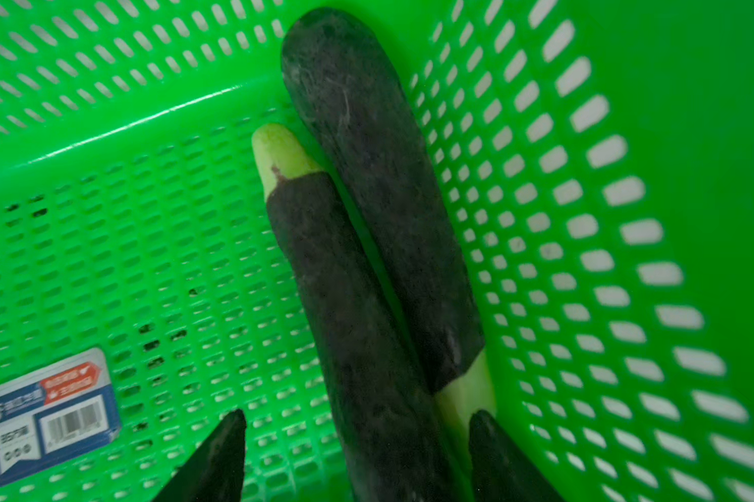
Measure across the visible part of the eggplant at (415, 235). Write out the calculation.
Actual size ≈ 13.3 cm
Edge pixels: (309, 13), (495, 403)
Size in pixels = √((495 - 309)² + (403 - 13)²) = 432 px
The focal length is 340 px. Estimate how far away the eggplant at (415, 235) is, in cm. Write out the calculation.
Distance = focal length · actual size / size in pixels = 340 · 13.3 / 432 = 10.5 cm
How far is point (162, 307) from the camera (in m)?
0.139
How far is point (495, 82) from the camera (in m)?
0.091
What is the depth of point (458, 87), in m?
0.106
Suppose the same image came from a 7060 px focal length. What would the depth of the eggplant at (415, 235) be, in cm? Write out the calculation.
Distance = focal length · actual size / size in pixels = 7060 · 13.3 / 432 = 217.4 cm
